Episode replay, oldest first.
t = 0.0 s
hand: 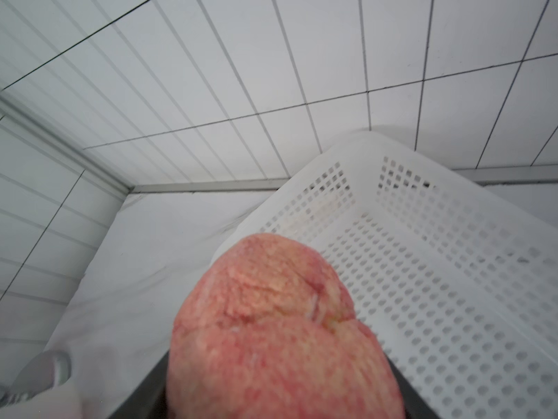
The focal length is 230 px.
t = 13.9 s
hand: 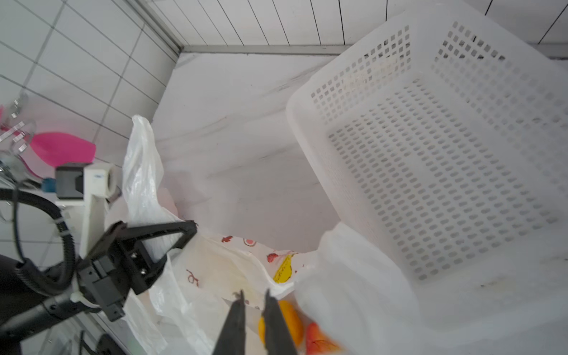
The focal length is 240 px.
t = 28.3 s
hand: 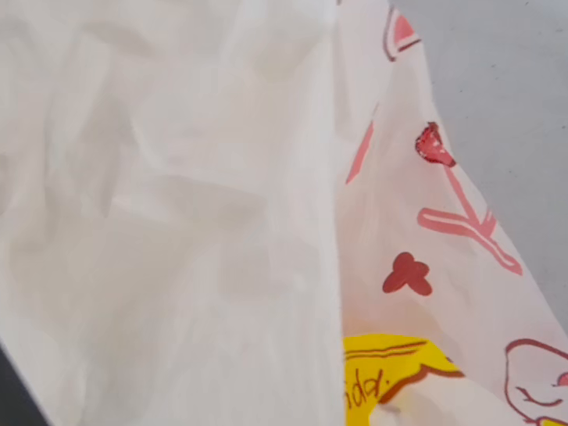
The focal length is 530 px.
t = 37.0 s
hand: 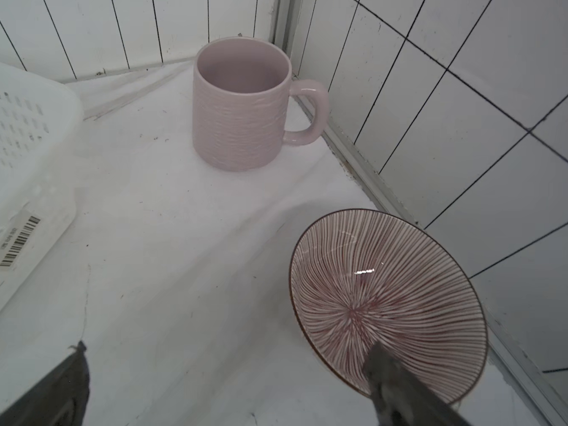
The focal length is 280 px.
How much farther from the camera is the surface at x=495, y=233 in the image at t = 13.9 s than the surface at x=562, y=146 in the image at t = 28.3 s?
84mm
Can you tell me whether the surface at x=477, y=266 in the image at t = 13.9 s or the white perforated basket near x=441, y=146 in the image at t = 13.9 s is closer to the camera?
the surface at x=477, y=266 in the image at t = 13.9 s
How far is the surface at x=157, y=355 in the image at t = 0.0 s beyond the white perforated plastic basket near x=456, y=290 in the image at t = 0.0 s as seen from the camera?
101mm
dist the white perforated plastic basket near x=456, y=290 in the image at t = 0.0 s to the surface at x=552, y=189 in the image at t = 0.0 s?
176mm
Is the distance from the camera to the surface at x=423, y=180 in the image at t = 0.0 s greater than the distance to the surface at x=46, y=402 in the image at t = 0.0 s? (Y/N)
N
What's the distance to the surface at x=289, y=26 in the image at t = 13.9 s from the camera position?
525mm
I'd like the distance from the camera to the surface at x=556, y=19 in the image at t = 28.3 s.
290mm
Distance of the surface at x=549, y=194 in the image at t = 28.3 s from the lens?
275mm
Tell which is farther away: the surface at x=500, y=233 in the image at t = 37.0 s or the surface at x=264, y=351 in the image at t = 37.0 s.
the surface at x=500, y=233 in the image at t = 37.0 s
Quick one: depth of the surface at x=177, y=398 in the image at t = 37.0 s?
184mm
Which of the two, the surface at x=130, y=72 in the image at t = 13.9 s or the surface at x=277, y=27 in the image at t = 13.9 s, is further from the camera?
the surface at x=130, y=72 in the image at t = 13.9 s
